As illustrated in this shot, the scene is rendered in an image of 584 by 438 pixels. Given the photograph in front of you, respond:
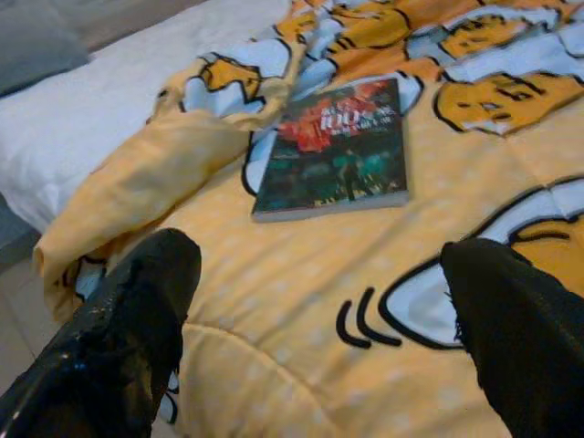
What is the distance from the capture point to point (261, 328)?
0.269m

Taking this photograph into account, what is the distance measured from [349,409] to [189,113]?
0.325 m

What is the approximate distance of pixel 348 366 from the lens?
9.01 inches

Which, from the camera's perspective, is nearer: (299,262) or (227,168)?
(299,262)

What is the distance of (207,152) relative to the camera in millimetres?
388

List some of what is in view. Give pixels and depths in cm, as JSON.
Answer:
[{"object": "book", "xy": [334, 151], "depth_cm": 36.8}]

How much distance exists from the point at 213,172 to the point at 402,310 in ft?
0.832

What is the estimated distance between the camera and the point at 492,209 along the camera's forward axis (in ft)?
0.851

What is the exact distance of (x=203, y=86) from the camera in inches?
18.42

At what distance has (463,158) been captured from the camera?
31.2 centimetres

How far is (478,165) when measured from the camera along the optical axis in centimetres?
29.9

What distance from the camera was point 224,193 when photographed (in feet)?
1.249

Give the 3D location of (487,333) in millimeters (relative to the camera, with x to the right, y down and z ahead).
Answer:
(44, 26, 81)

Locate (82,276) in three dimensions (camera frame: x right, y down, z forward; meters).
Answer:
(-0.231, 0.065, 0.410)

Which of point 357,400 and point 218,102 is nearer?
point 357,400

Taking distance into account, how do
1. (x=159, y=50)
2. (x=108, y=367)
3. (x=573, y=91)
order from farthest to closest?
(x=159, y=50)
(x=573, y=91)
(x=108, y=367)

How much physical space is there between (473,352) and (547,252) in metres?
0.178
